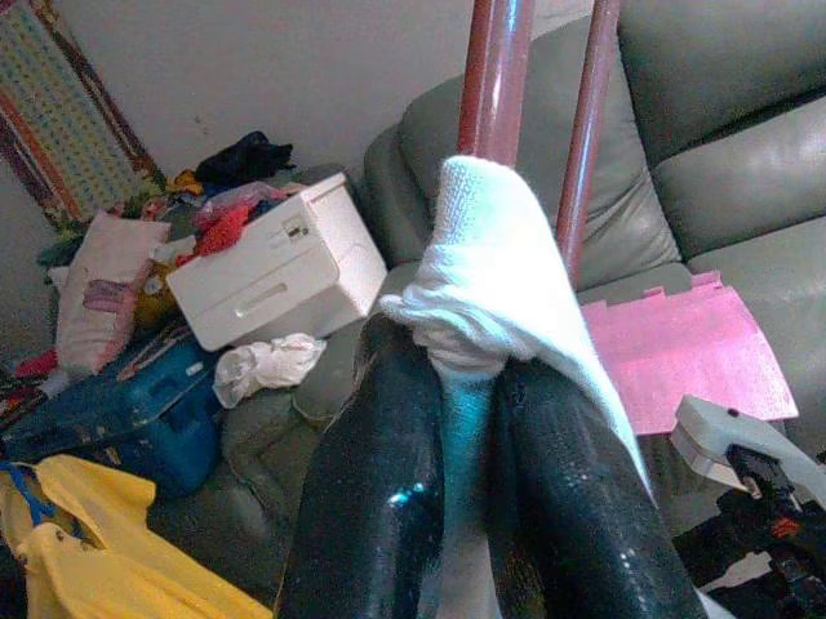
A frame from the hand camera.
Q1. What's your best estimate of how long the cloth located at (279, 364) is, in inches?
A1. about 9.6 in

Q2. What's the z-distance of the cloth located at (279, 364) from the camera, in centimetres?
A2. about 100.4 cm

